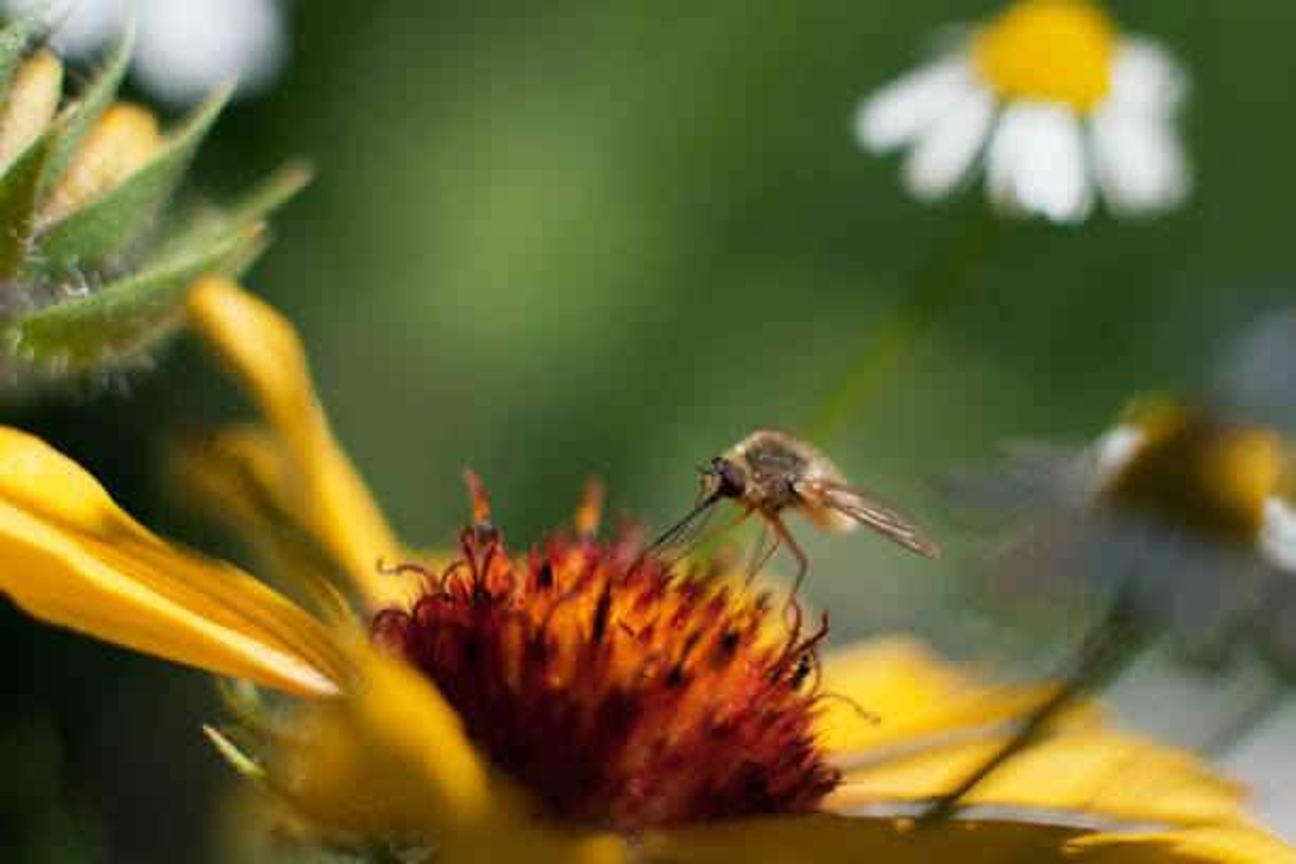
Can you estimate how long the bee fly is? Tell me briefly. 0.012 meters.
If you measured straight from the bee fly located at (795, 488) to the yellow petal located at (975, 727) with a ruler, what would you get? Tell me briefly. Roughly 0.019 meters in a straight line.
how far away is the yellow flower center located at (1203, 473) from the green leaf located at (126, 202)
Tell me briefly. About 0.047 meters apart.
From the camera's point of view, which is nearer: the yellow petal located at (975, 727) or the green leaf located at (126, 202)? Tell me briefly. The green leaf, I think.
